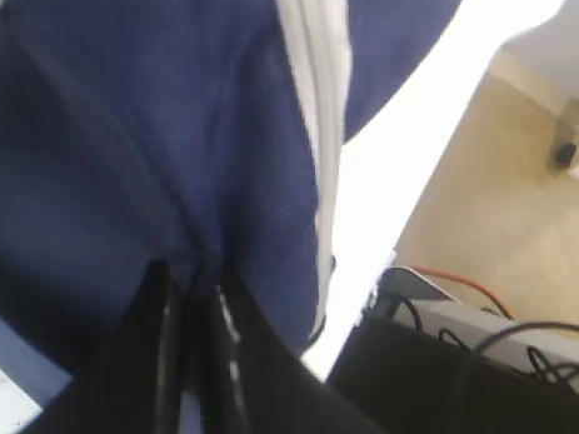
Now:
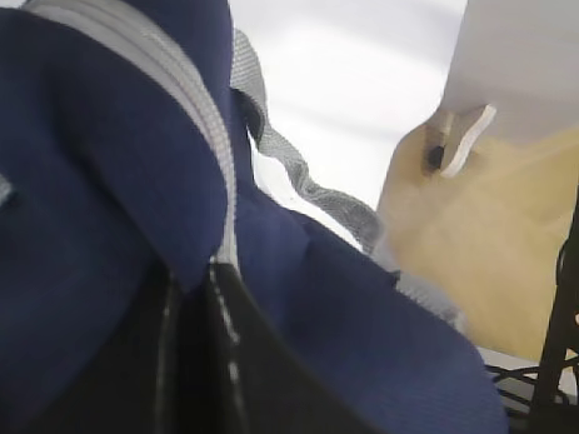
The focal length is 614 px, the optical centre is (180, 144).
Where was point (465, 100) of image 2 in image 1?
out of view
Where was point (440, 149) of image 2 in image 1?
[572, 147]
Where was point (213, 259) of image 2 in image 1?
moved
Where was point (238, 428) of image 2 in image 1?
on the gripper
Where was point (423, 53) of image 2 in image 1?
out of view
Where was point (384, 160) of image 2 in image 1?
[482, 60]
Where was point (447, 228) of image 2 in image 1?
[568, 234]
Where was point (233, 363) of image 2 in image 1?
on the gripper
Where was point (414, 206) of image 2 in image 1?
[533, 206]
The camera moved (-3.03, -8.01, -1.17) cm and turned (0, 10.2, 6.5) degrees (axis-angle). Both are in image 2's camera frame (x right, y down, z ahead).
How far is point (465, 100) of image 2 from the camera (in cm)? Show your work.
Match in image 1: out of view, so can't triangulate
Estimated depth ≈ 129.7 cm
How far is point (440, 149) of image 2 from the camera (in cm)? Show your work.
Match in image 1: (572, 147)
Lens distortion: small
Without the rotation = (572, 147) rotated by (0, -10.2, -6.5) degrees = (431, 112)
Shift in y = 112 - 149 = -37 px
Pixels from centre = 112 - 144 = -32 px
Depth = (focal length * move down - pixels from centre * move ahead) / shift = (614 * (-8.01) - (-32) * (-1.17)) / (-37) = (-4918.14 - 37.44) / (-37) = -4955.58 / (-37) = 133.9 cm
